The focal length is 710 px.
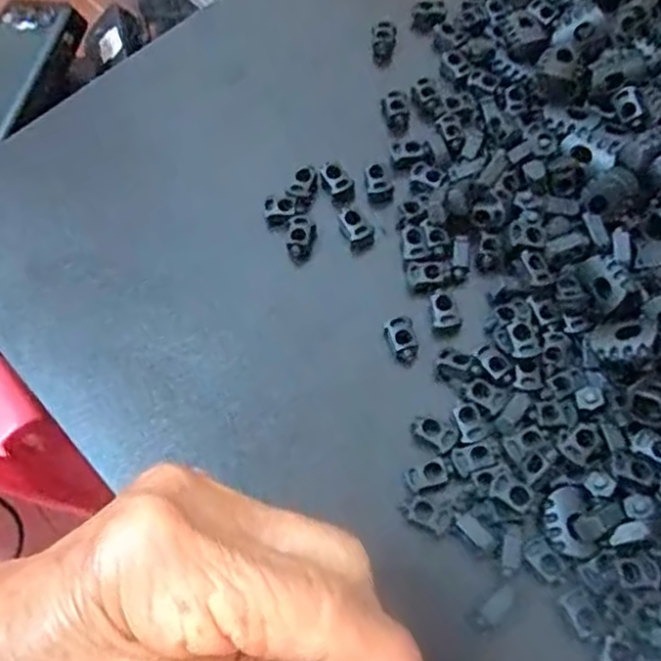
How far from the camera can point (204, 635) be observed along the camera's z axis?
14.4 cm

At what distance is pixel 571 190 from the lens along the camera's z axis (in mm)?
263

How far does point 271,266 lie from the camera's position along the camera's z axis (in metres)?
0.276

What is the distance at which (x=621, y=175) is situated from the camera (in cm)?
25.7

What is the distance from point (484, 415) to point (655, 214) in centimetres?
9.5

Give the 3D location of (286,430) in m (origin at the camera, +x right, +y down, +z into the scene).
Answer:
(-0.015, 0.036, 0.251)

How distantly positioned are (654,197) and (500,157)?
57mm

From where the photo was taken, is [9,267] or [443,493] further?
[9,267]

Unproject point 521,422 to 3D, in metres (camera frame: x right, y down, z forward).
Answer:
(0.064, 0.031, 0.237)

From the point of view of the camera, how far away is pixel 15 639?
0.496 ft

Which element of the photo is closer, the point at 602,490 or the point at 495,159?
the point at 602,490

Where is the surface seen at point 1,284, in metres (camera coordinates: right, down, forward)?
(-0.130, -0.018, 0.280)

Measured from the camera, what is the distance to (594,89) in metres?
0.275

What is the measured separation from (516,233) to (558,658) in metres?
0.140

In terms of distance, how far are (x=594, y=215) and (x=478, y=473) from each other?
10.4 centimetres

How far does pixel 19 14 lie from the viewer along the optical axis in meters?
0.564

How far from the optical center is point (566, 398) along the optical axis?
0.240 meters

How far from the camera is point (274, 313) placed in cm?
27.0

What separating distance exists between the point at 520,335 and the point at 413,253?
52mm

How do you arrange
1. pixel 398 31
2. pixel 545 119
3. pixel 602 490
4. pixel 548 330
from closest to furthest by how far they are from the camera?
pixel 602 490, pixel 548 330, pixel 545 119, pixel 398 31

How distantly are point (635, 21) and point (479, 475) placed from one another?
19.3cm

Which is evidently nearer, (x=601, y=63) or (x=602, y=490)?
(x=602, y=490)

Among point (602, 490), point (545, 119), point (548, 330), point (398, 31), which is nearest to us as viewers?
point (602, 490)
